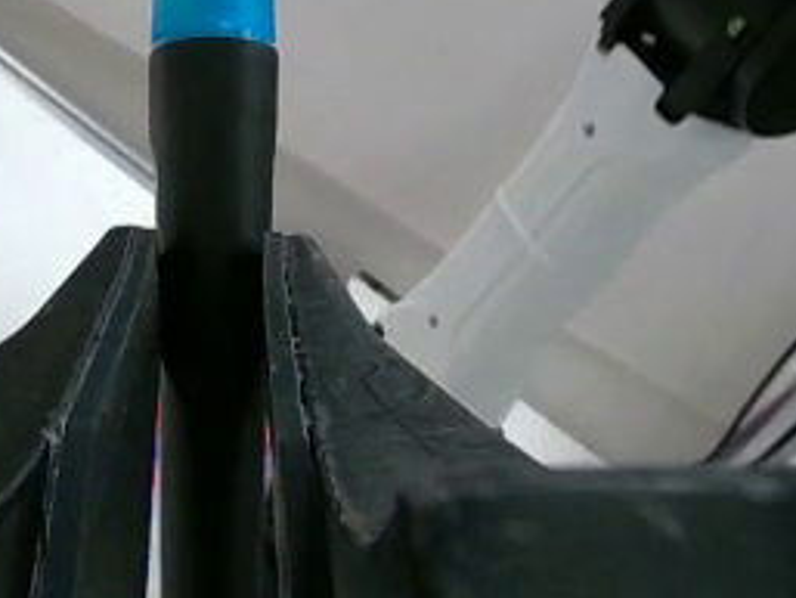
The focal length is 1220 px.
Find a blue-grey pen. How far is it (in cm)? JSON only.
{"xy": [212, 66], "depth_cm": 14.6}
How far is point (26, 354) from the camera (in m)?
0.10
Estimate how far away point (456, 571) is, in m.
0.03
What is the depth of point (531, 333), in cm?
54.5
